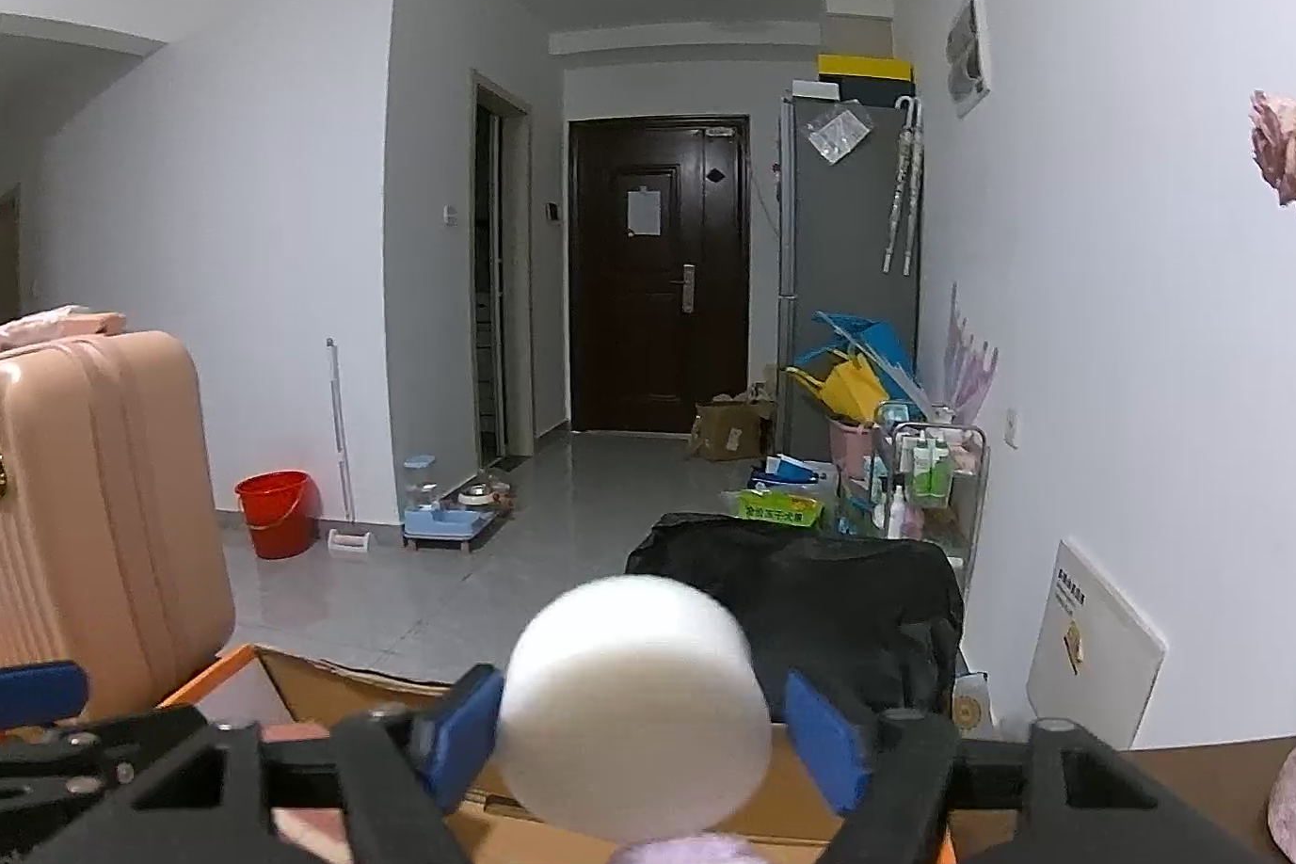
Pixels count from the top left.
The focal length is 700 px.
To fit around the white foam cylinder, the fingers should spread 5 cm.
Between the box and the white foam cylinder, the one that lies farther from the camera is the box.
